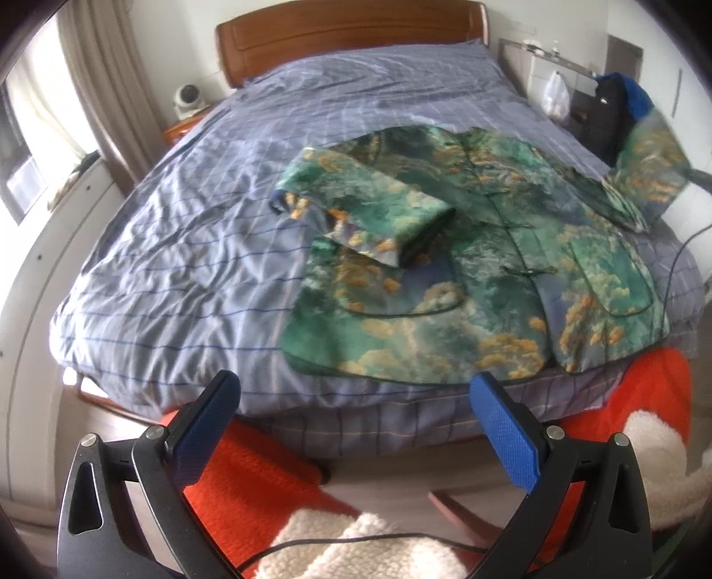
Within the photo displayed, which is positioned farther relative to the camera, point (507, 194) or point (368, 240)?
point (507, 194)

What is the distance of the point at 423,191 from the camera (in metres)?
0.40

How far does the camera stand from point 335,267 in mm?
295

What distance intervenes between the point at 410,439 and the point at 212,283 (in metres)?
0.34

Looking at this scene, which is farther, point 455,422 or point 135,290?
point 135,290

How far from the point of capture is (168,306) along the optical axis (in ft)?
1.16

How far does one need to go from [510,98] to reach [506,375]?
1.18m

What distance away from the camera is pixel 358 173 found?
0.34 metres

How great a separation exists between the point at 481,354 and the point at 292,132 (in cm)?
71.2

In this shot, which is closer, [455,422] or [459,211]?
[455,422]

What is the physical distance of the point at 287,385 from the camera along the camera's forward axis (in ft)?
0.92

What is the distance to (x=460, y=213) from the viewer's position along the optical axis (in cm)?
35.9

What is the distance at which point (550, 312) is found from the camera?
236 mm

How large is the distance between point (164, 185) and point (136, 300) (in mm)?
404

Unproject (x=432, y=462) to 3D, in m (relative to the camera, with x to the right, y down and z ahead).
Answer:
(0.214, 0.438, 0.623)

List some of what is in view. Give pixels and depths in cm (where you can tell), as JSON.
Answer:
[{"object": "raised sleeve", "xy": [654, 169]}, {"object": "bed", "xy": [178, 250], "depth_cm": 41.5}, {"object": "jacket", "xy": [467, 250], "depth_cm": 30.8}]

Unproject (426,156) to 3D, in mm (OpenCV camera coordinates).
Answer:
(145, -277, 482)

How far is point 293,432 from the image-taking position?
0.27 metres
